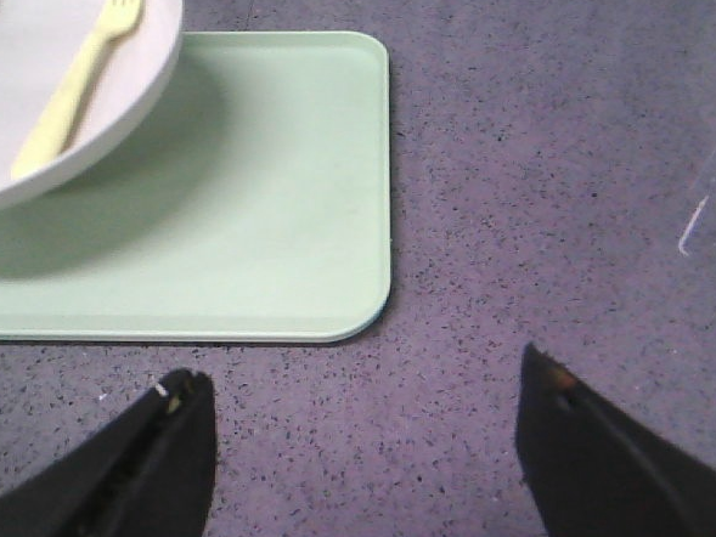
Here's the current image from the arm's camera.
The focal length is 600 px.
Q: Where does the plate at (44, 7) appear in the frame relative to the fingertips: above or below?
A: above
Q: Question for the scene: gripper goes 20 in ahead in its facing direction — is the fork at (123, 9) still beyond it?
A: no
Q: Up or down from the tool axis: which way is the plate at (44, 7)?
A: up
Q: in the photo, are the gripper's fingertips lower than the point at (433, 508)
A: no
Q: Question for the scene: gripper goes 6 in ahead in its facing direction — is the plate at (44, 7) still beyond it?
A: yes
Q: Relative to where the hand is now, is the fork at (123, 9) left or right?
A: left
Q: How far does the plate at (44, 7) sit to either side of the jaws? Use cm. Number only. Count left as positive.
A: 20.3
